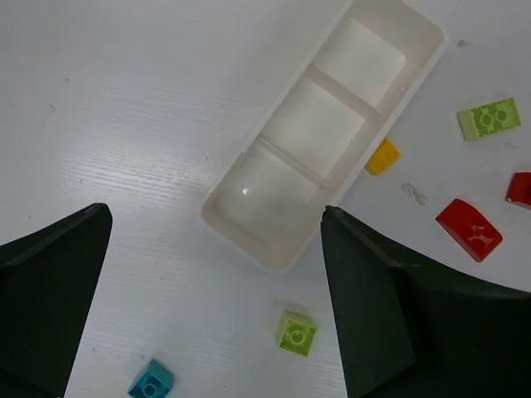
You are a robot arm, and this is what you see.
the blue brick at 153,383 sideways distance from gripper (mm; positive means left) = 64
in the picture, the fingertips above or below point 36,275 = above
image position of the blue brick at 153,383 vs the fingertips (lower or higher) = lower
